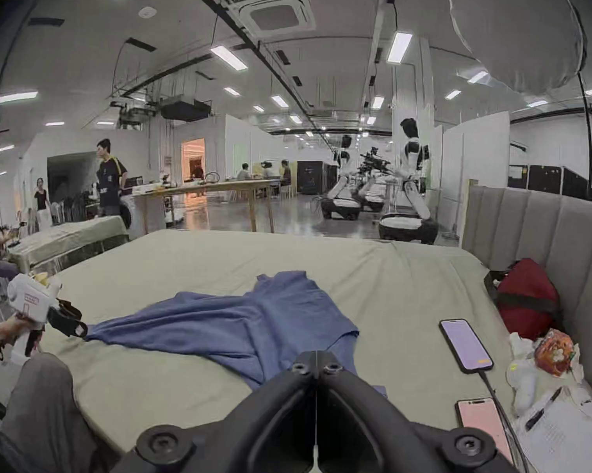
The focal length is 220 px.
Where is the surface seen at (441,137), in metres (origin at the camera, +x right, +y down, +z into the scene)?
(2.607, -1.923, 3.276)

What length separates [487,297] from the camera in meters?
0.48

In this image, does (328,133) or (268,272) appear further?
(328,133)

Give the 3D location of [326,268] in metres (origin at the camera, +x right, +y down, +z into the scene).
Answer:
(0.106, 0.110, 0.758)

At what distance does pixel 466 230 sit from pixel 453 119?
24.715 feet

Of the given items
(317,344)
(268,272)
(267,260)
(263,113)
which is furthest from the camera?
(263,113)

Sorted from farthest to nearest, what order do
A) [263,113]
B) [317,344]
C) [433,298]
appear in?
[263,113], [433,298], [317,344]

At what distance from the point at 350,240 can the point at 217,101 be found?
810.1 cm

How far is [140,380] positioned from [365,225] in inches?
140.76

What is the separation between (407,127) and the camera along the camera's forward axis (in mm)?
2175

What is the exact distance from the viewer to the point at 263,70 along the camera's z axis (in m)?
5.96

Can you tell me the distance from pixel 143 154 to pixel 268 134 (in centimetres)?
464.3

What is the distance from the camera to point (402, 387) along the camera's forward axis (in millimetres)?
271

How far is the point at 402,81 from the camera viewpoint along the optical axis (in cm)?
455.3

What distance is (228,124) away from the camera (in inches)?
263.13

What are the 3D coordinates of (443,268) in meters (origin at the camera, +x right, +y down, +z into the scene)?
(0.555, 0.110, 0.707)

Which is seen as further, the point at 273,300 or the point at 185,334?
the point at 273,300

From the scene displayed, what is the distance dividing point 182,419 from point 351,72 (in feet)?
28.35

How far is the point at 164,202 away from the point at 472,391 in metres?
3.65

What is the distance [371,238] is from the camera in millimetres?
2833

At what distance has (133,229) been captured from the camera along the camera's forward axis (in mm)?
2480

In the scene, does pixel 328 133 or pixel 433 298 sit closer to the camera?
pixel 433 298

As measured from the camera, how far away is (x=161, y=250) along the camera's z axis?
3.331 feet
